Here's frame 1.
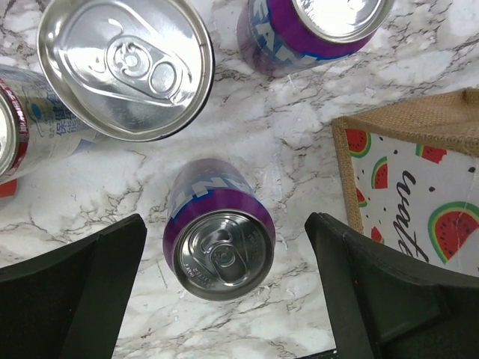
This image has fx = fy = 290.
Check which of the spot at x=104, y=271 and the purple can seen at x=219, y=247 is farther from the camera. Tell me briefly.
The more distant is the purple can seen at x=219, y=247.

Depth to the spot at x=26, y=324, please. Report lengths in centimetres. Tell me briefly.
Approximately 6.7 centimeters.

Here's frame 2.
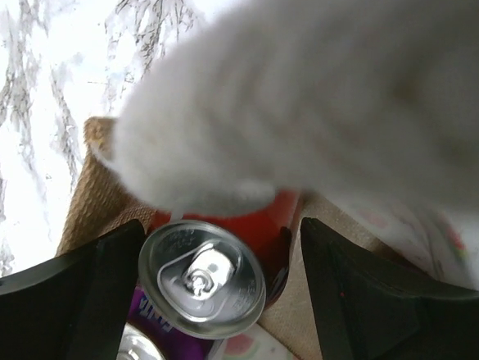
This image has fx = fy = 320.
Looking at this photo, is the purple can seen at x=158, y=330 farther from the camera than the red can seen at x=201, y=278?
yes

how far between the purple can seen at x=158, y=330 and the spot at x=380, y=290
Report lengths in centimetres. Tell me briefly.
Approximately 11.5 centimeters.

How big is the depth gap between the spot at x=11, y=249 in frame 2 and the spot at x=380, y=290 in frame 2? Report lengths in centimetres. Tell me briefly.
Estimated 28.4 centimeters.

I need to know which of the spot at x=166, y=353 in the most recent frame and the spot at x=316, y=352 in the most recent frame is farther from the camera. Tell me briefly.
The spot at x=316, y=352 in the most recent frame, by depth.

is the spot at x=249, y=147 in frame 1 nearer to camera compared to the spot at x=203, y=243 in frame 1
no

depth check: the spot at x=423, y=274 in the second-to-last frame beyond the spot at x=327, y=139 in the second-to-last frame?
no

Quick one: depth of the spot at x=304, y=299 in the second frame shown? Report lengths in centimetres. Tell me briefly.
Roughly 23.6 centimeters from the viewpoint.

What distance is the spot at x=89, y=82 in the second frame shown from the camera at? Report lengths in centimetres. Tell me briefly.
Estimated at 27.2 centimeters.

